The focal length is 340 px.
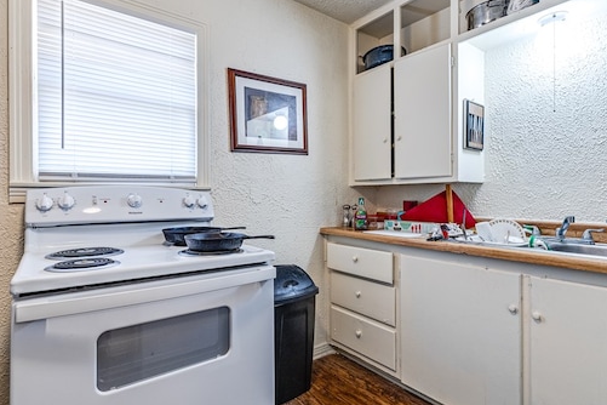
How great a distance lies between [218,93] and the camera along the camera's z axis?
1.87m

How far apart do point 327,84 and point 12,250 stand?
78.6 inches

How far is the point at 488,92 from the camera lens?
6.68 ft

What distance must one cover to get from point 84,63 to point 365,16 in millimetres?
1823

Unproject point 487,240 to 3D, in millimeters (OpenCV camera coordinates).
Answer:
(925, 191, 1725)

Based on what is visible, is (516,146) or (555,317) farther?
(516,146)

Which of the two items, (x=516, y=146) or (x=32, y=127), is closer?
(x=32, y=127)

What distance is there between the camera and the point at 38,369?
0.81 meters

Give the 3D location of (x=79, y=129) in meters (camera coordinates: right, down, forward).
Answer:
(-1.01, -0.33, 1.50)

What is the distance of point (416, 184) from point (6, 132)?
7.28ft

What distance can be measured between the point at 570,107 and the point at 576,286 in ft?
3.27

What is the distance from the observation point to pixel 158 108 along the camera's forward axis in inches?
67.0

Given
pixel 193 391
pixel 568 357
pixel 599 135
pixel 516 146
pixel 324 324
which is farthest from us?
pixel 324 324

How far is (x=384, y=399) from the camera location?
1.79 metres

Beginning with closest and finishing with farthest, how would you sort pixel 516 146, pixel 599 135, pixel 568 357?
1. pixel 568 357
2. pixel 599 135
3. pixel 516 146

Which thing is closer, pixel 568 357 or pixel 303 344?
pixel 568 357

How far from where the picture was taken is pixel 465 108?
1921 mm

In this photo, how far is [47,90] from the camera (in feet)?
4.66

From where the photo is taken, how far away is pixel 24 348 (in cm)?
79

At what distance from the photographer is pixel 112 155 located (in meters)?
1.57

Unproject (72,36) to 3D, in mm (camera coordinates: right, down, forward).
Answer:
(-1029, -736, 1469)

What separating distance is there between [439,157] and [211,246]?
142 centimetres

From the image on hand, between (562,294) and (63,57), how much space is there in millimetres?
2226
